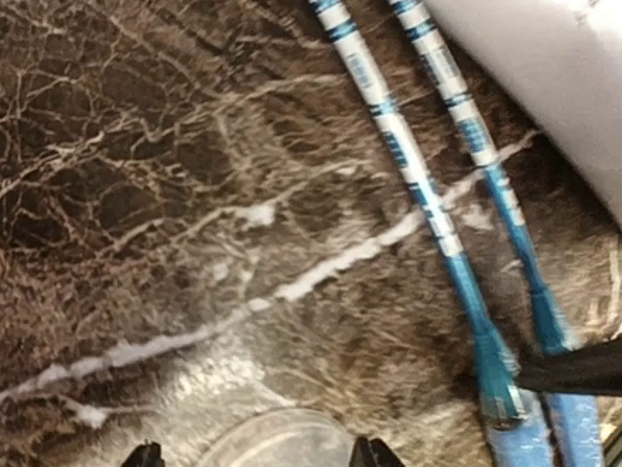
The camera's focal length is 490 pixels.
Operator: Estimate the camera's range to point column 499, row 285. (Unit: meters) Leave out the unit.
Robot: 0.200
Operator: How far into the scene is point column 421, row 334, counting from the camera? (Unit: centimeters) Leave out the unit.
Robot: 17.5
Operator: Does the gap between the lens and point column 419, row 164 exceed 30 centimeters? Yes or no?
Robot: no
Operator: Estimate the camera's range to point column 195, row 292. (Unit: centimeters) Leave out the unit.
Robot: 12.5
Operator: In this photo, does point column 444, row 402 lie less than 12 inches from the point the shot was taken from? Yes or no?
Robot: yes
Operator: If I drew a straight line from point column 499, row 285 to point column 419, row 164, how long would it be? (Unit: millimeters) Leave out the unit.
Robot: 87
